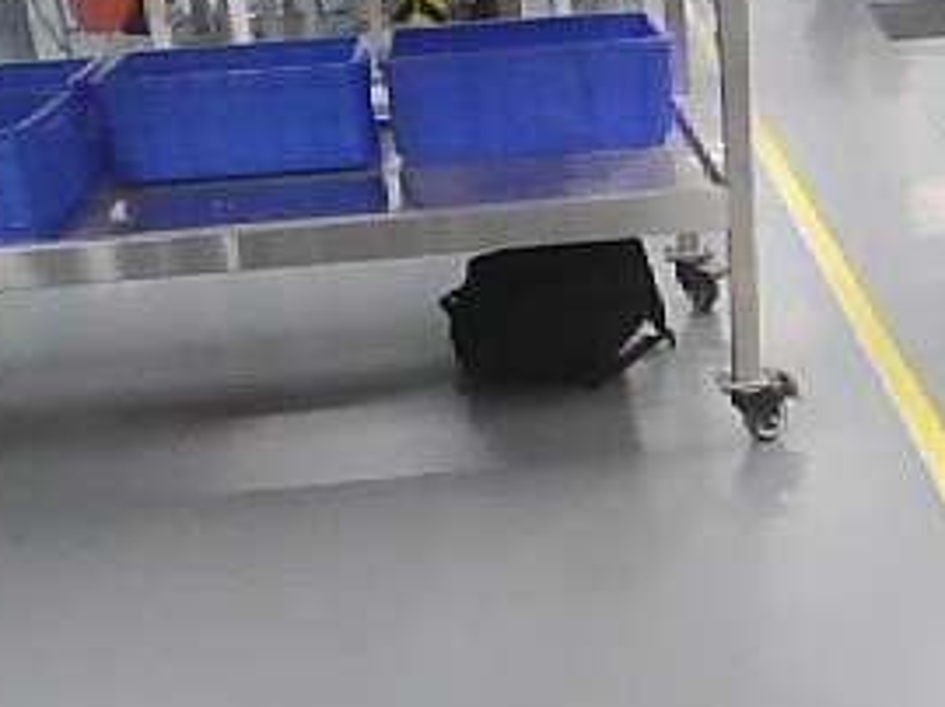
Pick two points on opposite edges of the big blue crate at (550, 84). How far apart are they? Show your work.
Actual size ≈ 43.5 cm
Opposite edges: (392, 97), (671, 75)
Size in pixels = √((671 - 392)² + (97 - 75)²) = 280 px
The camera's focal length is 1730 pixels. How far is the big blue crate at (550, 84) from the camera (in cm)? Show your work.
Distance from the camera = focal length · actual size / size in pixels = 1730 · 43.5 / 280 = 268.8 cm
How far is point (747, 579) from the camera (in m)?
2.180
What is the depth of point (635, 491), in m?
2.455
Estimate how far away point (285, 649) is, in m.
2.094
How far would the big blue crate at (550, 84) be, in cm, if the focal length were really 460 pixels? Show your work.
Distance from the camera = focal length · actual size / size in pixels = 460 · 43.5 / 280 = 71.5 cm
